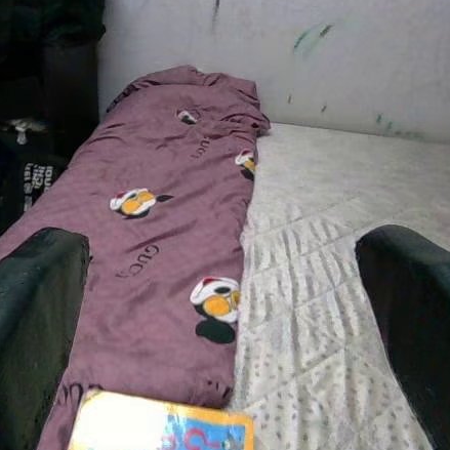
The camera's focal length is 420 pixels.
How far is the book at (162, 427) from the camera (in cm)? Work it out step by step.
True size ≈ 18.4 cm
Opposite edges: (74, 427), (253, 427)
Apparent size = 253 − 74 = 179 px
Distance from the camera = focal length × true size / apparent size = 420 × 18.4 / 179 = 43.2 cm
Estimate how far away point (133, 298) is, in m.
0.604
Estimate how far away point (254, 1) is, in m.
1.279
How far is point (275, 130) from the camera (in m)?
1.353
